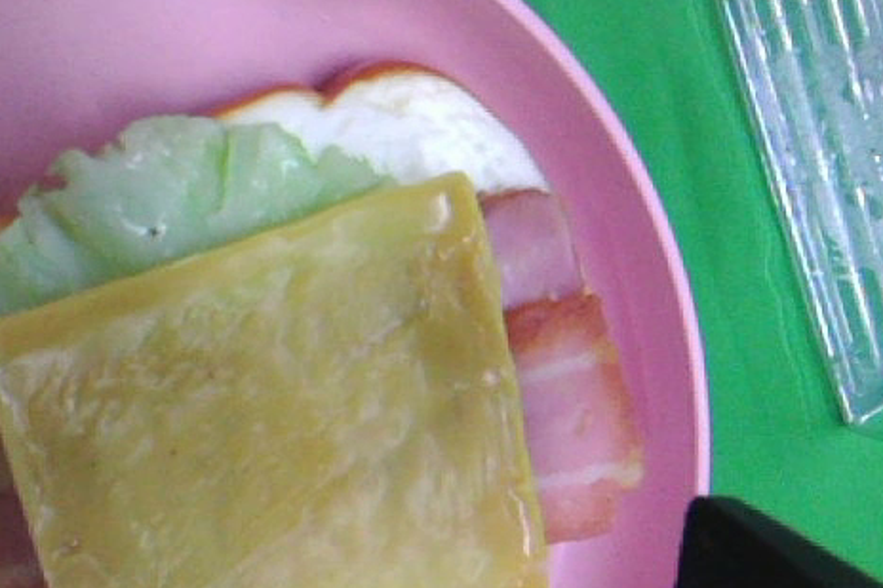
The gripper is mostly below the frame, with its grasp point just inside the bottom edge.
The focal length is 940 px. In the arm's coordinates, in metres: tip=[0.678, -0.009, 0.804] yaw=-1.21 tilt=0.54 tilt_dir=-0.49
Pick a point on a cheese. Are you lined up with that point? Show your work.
Cheese: at (265, 440)
Going straight down, the gripper lands at: (233, 520)
Error right in the picture: about 0.005 m
Error up in the picture: about 0.012 m
Picture right, in the arm's axes = (cos(yaw), sin(yaw)) = (cos(-1.21), sin(-1.21)) = (0.353, -0.936)
Picture up, in the arm's axes = (-sin(yaw), cos(yaw)) = (0.936, 0.353)
Move = error right * picture right + error up * picture up = 0.005 * (0.353, -0.936) + 0.012 * (0.936, 0.353) = (0.013, 0.000) m
New position = tip + move = (0.678, -0.009) + (0.013, 0.000) = (0.691, -0.009) m
Length of the move = sqrt(0.013^2 + 0.000^2) = 0.013 m
Lined up (within 0.02 m)? 0.013 < 0.02, so yes
